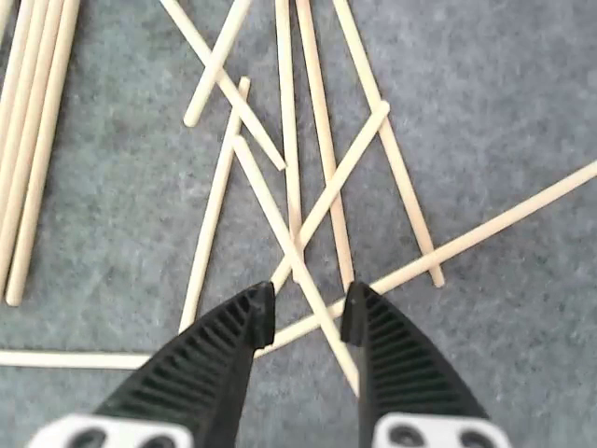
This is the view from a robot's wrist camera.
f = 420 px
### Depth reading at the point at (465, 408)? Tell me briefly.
The point at (465, 408) appears at a camera distance of 8.1 centimetres.

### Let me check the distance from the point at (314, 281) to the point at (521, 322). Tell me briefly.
The distance of the point at (314, 281) from the point at (521, 322) is about 9.4 centimetres.

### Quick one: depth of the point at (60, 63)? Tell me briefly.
In this image, the depth of the point at (60, 63) is roughly 17.7 centimetres.

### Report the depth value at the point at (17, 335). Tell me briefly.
The point at (17, 335) appears at a camera distance of 18.4 centimetres.

